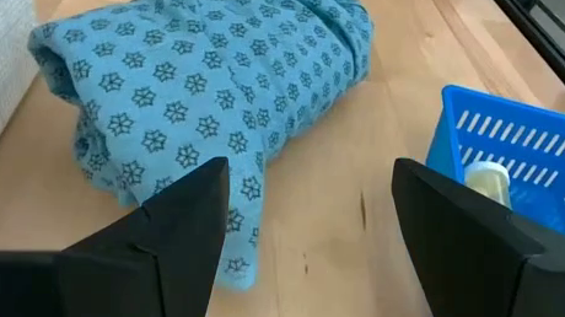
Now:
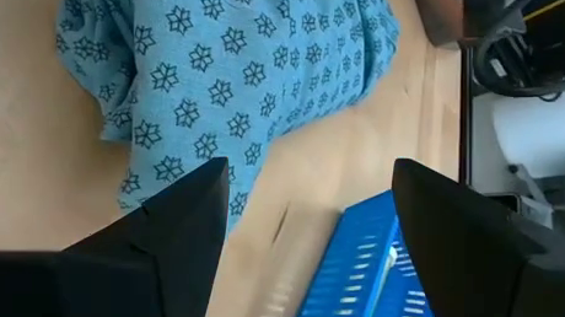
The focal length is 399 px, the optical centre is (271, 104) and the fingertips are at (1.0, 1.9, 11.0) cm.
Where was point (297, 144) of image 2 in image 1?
[340, 136]
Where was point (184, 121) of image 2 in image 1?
[155, 146]
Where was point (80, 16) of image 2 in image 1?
[87, 146]
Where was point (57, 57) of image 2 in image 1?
[91, 184]
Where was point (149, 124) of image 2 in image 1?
[128, 164]
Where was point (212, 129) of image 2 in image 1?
[185, 141]
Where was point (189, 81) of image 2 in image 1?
[143, 117]
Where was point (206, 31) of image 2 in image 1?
[138, 77]
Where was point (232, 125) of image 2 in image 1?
[202, 130]
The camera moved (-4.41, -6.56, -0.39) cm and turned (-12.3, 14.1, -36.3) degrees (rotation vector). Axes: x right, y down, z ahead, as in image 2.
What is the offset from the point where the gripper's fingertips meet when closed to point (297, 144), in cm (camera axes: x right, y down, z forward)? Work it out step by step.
In image 1: (340, 136)
Lens distortion: small
Corrected for the turn = (340, 136) rotated by (12.3, -14.1, 36.3) degrees = (242, 60)
Shift in y = 60 - 144 = -84 px
Pixels from centre = 60 - 104 = -44 px
Depth = (focal length * move down - pixels from centre * move ahead) / shift = (399 * (-6.56) - (-44) * (-0.39)) / (-84) = (-2617.44 - 17.16) / (-84) = -2634.6 / (-84) = 31.4 cm
Right of the camera = (x - centre x) * depth / focal length = (297 - 271) * 31.4 / 399 = 2.0 cm
Down from the camera = (y - centre y) * depth / focal length = (144 - 104) * 31.4 / 399 = 3.1 cm
Offset = (right, down, depth) - fingertips = (2.0, 3.1, 31.4) - (1.0, 1.9, 11.0) = (1.0, 1.2, 20.4) cm
Is that point where the fingertips would close? no
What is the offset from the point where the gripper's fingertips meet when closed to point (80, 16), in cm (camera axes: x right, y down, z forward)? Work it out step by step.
In image 1: (87, 146)
Lens distortion: small
Corrected for the turn = (87, 146) rotated by (12.3, -14.1, 36.3) degrees = (-10, -111)
Shift in y = -111 - 16 = -127 px
Pixels from centre = -111 - 104 = -215 px
Depth = (focal length * move down - pixels from centre * move ahead) / shift = (399 * (-6.56) - (-215) * (-0.39)) / (-127) = (-2617.44 - 83.85) / (-127) = -2701.29 / (-127) = 21.3 cm
Right of the camera = (x - centre x) * depth / focal length = (80 - 271) * 21.3 / 399 = -10.2 cm
Down from the camera = (y - centre y) * depth / focal length = (16 - 104) * 21.3 / 399 = -4.7 cm
Offset = (right, down, depth) - fingertips = (-10.2, -4.7, 21.3) - (1.0, 1.9, 11.0) = (-11.2, -6.6, 10.3) cm
Is that point where the fingertips would close? no
